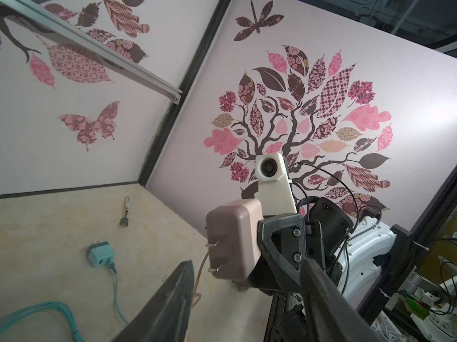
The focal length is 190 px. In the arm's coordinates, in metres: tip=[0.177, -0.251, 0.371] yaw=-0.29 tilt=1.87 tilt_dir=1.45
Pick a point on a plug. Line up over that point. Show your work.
Plug: pixel (232, 239)
Going straight down, the gripper lands: below the image
Offset right in the image ≈ -0.008 m
Offset up in the image ≈ 0.021 m
Image right, in the arm's axes = (cos(yaw), sin(yaw)) = (cos(-0.29), sin(-0.29)) = (0.958, -0.286)
Image up, in the arm's axes = (-sin(yaw), cos(yaw)) = (0.286, 0.958)
Move = offset right · image right + offset up · image up = -0.008 · (0.958, -0.286) + 0.021 · (0.286, 0.958) = (-0.002, 0.022) m
Goal = tip + move = (0.177, -0.251) + (-0.002, 0.022) = (0.175, -0.229) m
Length of the move = √((-0.002)² + 0.022²) = 0.022 m
Lined up before moving (within 0.02 m)? 0.022 ≥ 0.02, so no
